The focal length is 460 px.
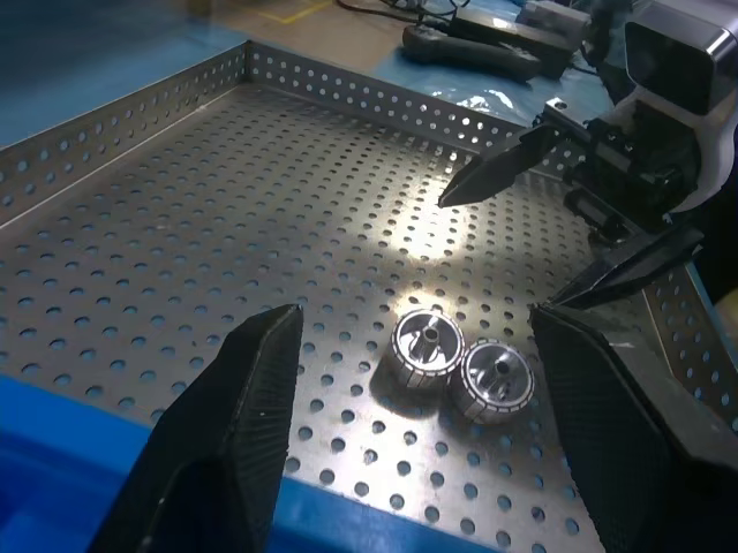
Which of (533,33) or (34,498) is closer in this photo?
(34,498)

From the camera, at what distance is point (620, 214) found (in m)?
0.219

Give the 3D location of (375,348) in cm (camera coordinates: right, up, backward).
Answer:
(0.4, -3.7, -24.4)

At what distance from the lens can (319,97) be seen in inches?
18.29

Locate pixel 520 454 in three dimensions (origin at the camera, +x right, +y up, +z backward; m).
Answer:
(0.072, -0.083, -0.212)

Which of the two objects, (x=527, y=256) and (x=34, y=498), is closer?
(x=34, y=498)

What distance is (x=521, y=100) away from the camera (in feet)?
1.960

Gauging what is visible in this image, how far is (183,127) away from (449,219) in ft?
0.757

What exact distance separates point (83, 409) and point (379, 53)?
0.639 meters

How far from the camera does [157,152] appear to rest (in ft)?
1.094

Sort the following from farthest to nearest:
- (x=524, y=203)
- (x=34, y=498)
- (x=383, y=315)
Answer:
1. (x=524, y=203)
2. (x=383, y=315)
3. (x=34, y=498)

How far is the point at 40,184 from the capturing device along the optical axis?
0.265 meters

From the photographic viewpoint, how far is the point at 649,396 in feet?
0.211

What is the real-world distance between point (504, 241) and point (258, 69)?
1.031 feet

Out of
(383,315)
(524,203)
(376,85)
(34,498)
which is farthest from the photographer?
(376,85)

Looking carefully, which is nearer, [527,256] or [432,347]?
[432,347]

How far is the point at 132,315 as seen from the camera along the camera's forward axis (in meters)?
0.222

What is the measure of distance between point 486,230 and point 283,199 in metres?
0.156

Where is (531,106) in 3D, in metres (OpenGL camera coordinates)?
(0.214, 0.227, -0.586)

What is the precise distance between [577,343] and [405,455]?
0.449 feet

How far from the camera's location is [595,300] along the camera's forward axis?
0.643ft

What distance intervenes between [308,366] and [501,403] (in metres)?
0.094

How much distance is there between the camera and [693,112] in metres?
0.185
